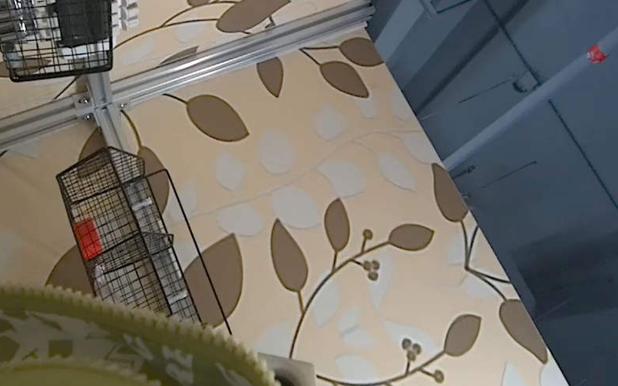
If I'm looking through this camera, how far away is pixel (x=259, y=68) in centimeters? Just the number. 94.6
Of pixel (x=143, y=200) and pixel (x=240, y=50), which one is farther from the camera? pixel (x=240, y=50)
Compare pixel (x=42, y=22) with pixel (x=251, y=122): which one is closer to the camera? pixel (x=42, y=22)
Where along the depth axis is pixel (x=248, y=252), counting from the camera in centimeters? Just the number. 83.7
